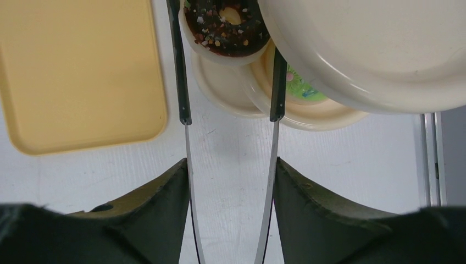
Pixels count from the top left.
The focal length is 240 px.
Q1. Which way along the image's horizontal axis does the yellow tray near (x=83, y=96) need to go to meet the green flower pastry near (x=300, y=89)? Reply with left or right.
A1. right

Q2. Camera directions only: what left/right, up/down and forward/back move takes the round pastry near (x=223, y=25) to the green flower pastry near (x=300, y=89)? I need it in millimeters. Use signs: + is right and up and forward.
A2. (+58, -35, +33)

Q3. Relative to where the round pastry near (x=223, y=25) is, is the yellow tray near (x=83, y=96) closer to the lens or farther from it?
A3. farther

